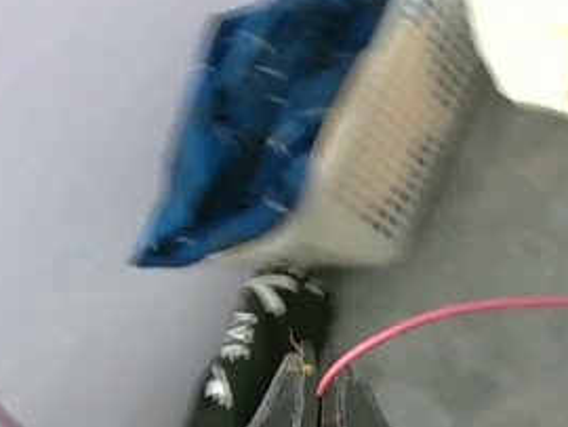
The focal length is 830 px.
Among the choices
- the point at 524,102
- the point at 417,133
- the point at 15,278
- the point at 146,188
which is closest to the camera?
the point at 524,102

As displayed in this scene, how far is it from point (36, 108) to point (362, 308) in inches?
13.48

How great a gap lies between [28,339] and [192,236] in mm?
228

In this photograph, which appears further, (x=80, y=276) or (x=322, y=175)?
(x=80, y=276)

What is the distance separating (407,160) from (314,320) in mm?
153

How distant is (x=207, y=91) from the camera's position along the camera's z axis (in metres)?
0.59

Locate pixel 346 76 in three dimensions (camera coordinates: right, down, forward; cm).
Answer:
(4.4, -9.5, 58.2)

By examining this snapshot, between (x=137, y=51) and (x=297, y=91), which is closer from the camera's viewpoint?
(x=297, y=91)

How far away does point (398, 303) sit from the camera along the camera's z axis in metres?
0.60

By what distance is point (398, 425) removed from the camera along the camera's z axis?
0.53m

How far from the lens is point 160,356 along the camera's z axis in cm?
78.4

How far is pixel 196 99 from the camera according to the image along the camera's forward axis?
23.27 inches

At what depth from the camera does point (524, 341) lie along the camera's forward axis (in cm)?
46.9

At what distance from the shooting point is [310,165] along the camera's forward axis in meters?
0.57

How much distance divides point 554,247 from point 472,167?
0.14 meters

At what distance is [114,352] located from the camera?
76.7 cm

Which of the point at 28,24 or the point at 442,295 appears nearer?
the point at 442,295

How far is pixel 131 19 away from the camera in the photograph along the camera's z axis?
78.7cm

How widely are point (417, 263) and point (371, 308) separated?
0.179ft

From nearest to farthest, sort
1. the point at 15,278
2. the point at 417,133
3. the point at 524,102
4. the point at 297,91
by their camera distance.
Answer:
the point at 524,102 → the point at 297,91 → the point at 417,133 → the point at 15,278

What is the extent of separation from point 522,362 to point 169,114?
454mm

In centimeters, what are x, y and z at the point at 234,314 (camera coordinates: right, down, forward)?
(-4.0, 8.4, 67.9)

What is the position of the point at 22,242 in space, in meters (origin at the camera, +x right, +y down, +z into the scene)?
(-0.230, 0.027, 0.738)
